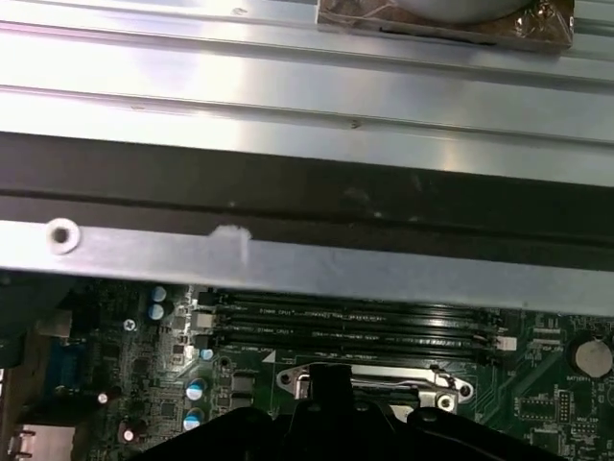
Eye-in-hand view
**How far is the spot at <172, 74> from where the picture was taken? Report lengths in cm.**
23.0 cm

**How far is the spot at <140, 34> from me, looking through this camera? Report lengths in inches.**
9.1 in

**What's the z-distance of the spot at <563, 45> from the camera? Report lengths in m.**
0.232 m

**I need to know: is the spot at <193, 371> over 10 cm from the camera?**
Yes

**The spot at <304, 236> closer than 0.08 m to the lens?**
Yes

